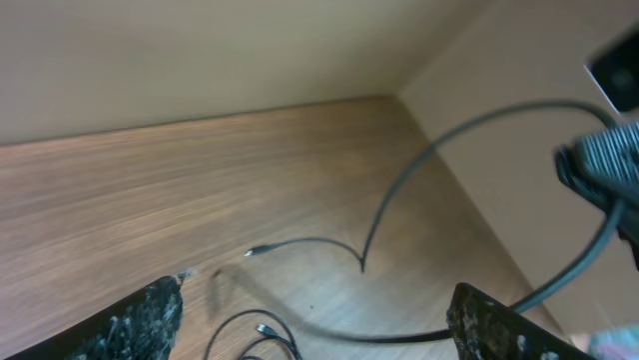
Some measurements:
depth of the spot at (428, 88) = 92.6cm
dist the spot at (435, 139) to the spot at (428, 88) = 14.8cm
the spot at (333, 227)/the spot at (297, 303) closer to camera = the spot at (297, 303)
range to the spot at (90, 222) = 39.8cm
which nearer the spot at (296, 194) or the spot at (435, 139) = the spot at (296, 194)
the spot at (514, 92) z distance from camera = 78.0cm
